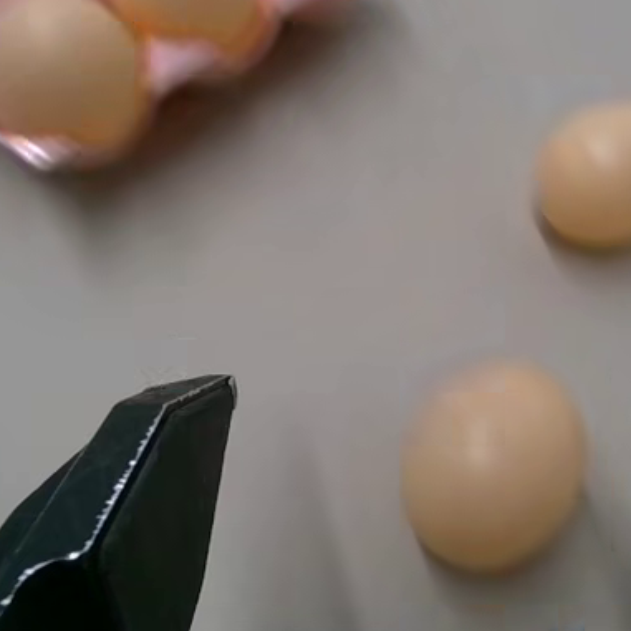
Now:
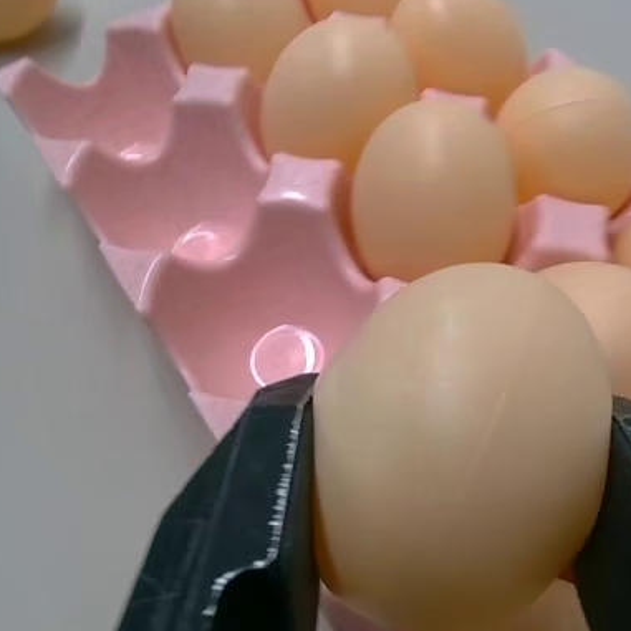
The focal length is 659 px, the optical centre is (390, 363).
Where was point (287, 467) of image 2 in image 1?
on the gripper
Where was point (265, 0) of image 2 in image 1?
out of view
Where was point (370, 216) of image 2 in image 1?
out of view
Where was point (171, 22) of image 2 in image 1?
out of view
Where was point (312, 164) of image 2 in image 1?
out of view
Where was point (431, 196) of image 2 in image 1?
out of view
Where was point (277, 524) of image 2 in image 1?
on the gripper
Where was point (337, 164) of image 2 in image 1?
out of view
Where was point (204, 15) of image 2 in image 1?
out of view
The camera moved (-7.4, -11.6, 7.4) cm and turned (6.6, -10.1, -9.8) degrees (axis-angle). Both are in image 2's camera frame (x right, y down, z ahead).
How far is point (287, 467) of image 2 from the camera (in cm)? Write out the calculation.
In image 1: it moves with the camera, so can't triangulate
Estimated depth ≈ 6.8 cm
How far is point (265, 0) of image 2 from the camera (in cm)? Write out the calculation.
In image 1: out of view, so can't triangulate
Estimated depth ≈ 19.1 cm
